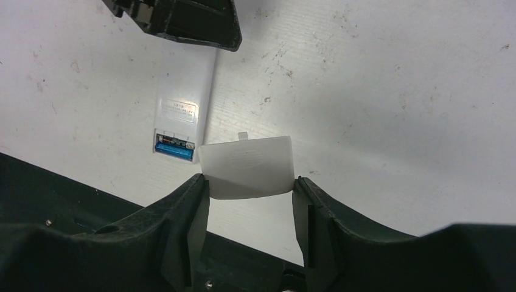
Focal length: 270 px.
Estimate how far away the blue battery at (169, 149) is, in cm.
31.3
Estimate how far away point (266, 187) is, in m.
0.143
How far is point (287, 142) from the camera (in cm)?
13.4
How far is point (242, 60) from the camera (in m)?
0.265
